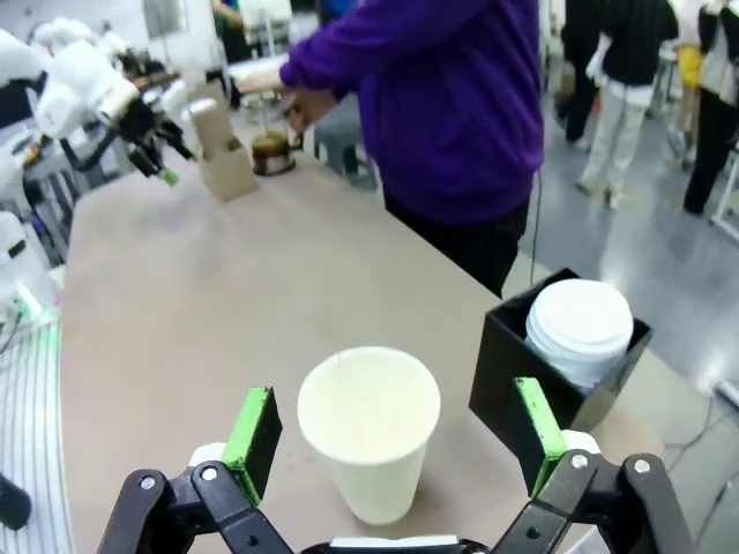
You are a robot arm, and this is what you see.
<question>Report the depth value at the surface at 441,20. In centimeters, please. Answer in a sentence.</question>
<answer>Seen from the camera, the surface at 441,20 lies at a depth of 48.8 cm.</answer>
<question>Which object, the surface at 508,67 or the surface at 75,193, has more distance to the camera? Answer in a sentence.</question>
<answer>Between the surface at 508,67 and the surface at 75,193, the greater distance from the camera belongs to the surface at 75,193.</answer>
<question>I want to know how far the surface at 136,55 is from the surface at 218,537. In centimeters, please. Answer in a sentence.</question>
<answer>The real-world distance between the surface at 136,55 and the surface at 218,537 is approximately 244.6 cm.</answer>
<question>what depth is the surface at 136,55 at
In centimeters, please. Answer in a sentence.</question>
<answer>The surface at 136,55 sits 184.7 cm from the camera.</answer>
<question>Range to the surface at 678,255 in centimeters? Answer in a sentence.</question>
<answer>Along the camera's viewing axis, the surface at 678,255 is 191.8 cm out.</answer>
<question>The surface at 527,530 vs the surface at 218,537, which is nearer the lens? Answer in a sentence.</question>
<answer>Of the surface at 527,530 and the surface at 218,537, the shallower in depth is the surface at 527,530.</answer>
